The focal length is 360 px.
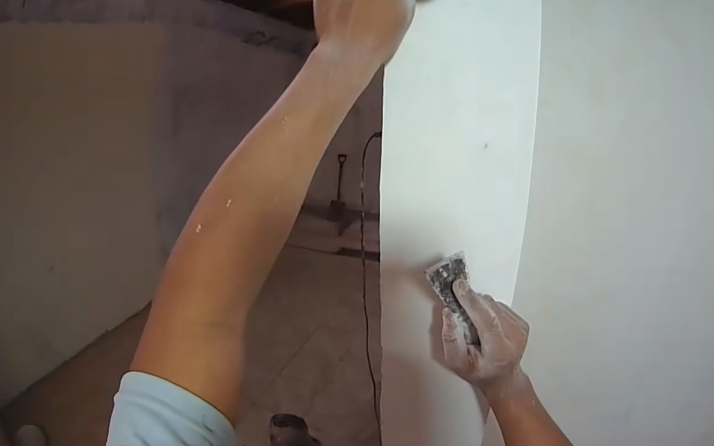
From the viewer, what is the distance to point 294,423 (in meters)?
0.887

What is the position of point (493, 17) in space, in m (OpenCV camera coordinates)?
(0.126, -0.200, 0.285)

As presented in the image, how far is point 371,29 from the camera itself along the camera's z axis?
277 millimetres

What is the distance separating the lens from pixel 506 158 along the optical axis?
0.329m

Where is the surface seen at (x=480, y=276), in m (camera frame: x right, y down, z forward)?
(0.134, 0.061, 0.372)

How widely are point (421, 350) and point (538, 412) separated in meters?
0.169

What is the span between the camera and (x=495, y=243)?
1.171 ft

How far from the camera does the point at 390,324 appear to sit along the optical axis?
1.441 ft

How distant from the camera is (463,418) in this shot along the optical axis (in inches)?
18.13

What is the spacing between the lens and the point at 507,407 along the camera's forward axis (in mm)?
341

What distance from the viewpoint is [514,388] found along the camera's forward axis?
351 mm

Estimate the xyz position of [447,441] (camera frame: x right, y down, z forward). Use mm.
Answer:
(128, 361, 490)

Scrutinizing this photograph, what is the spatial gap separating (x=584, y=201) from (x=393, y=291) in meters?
0.410

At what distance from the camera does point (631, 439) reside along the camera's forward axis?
0.872 meters
